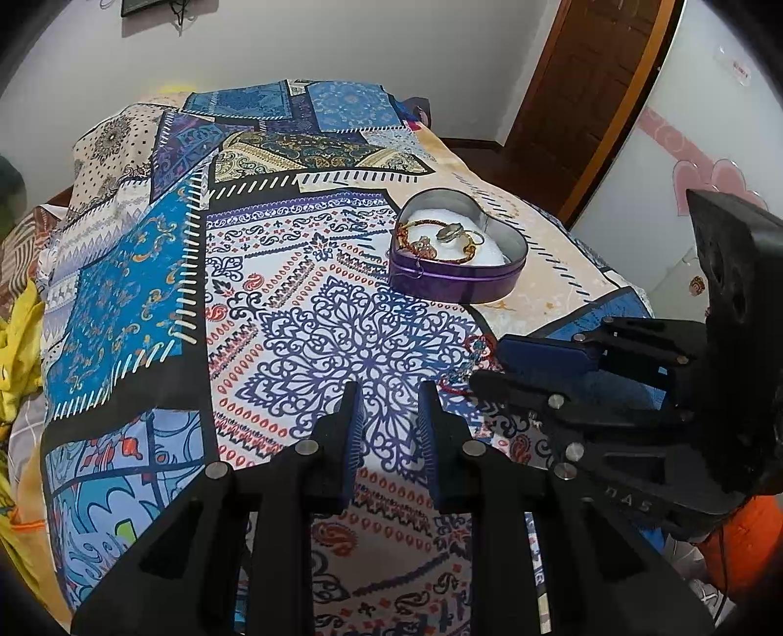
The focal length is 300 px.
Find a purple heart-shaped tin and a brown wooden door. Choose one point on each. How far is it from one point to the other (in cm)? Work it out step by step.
Purple heart-shaped tin: at (457, 283), depth ≈ 19.1 cm
Brown wooden door: at (587, 98), depth ≈ 112.7 cm
Offset across the image ≈ 166.5 cm
Depth offset = 112.7 - 19.1 = 93.6 cm
Total distance = √(offset across the image² + depth offset²) = √(166.5² + 93.6²) = 191.0 cm
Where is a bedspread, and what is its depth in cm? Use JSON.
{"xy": [317, 303], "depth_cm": 19.1}
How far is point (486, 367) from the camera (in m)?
0.175
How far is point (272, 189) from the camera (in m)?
0.236
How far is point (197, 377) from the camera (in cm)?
12.7
